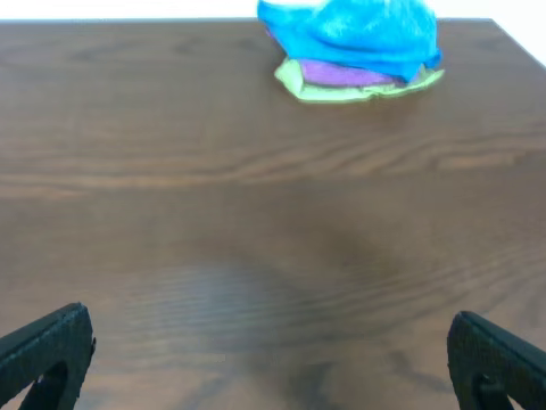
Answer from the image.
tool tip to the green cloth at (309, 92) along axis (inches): 15.7
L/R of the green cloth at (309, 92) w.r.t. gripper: right
